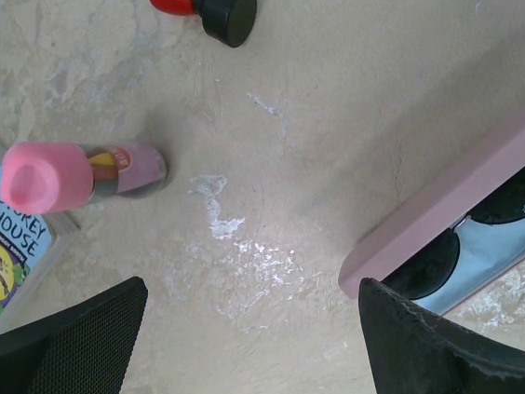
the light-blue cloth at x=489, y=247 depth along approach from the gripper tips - 8.3 cm
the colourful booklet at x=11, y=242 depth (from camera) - 34.9 cm
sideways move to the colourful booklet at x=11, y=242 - 24.4 cm to the left
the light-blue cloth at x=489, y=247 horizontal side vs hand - right
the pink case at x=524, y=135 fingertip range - 15.0 cm
